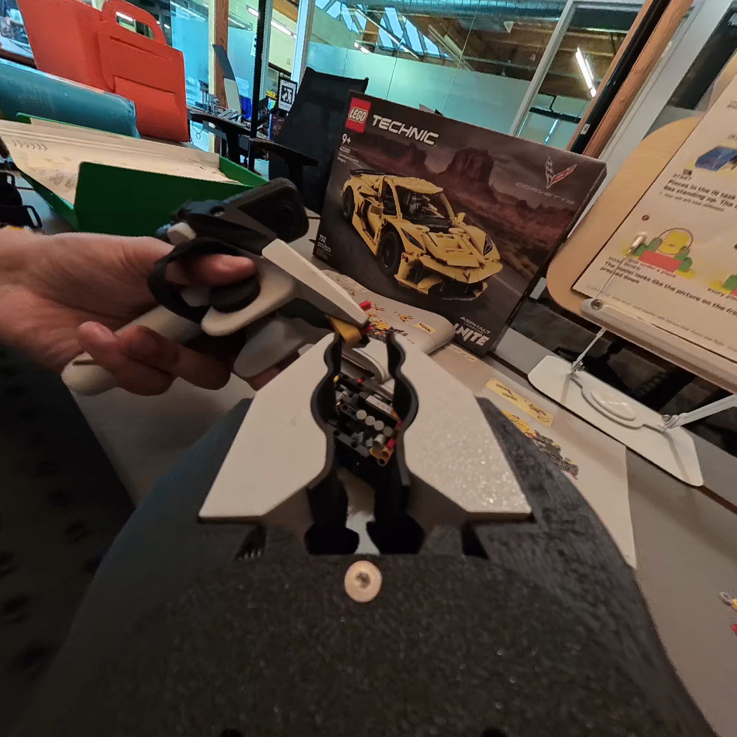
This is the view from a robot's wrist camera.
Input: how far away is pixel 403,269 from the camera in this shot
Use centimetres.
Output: about 50.5 cm
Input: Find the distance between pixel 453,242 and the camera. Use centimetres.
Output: about 44.7 cm
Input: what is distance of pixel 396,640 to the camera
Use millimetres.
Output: about 43 mm
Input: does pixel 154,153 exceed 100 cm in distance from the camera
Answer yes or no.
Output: no
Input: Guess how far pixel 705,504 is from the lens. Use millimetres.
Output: about 343 mm
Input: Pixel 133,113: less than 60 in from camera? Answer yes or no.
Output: yes
